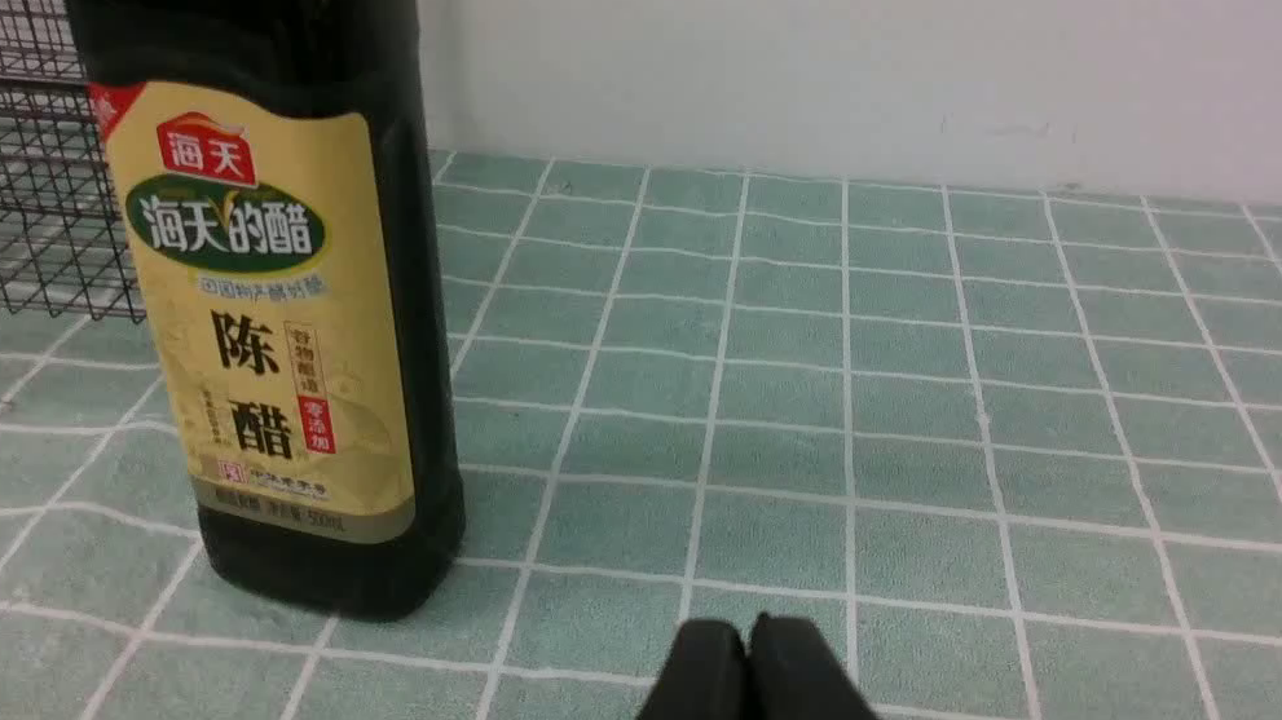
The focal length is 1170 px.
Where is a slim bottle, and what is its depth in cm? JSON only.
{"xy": [245, 23], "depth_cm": 22.1}
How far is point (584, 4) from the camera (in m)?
0.526
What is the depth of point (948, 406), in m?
0.416
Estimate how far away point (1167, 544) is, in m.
0.362
